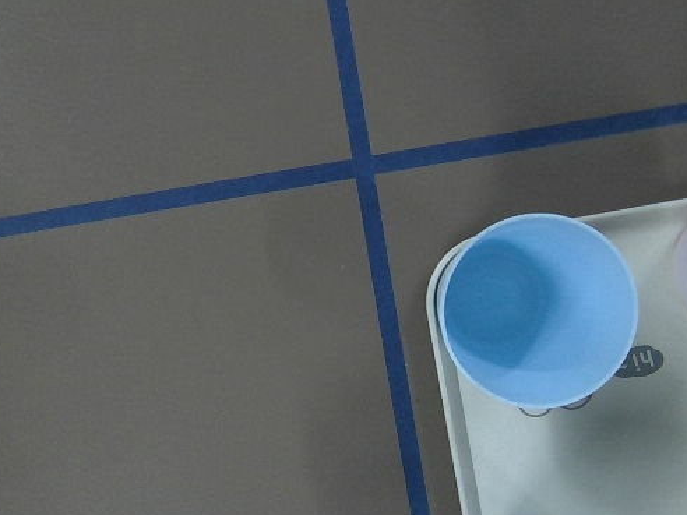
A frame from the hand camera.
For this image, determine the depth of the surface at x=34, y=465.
I'd say 33.2cm.
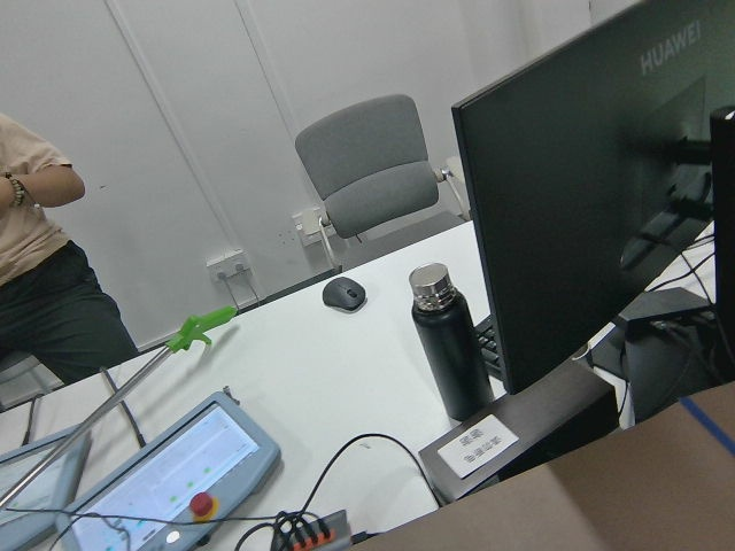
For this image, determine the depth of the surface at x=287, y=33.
I'd say 202.8cm.
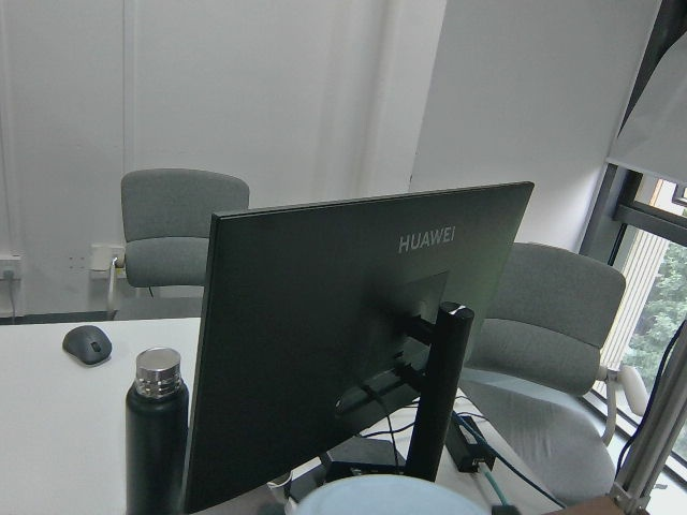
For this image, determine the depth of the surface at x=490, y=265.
I'd say 71.4cm.
